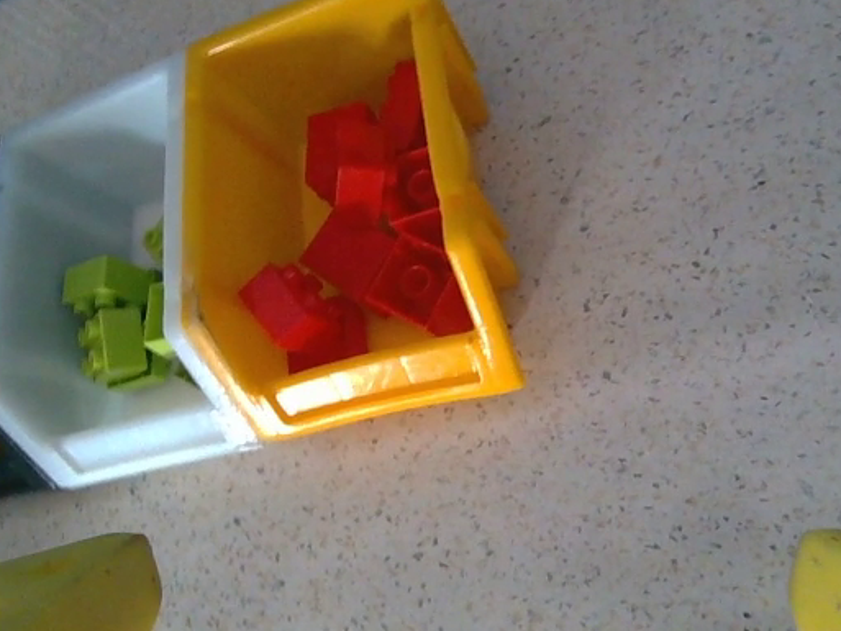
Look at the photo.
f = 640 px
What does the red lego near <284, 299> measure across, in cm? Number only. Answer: 3.8
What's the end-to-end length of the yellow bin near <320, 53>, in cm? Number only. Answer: 18.1
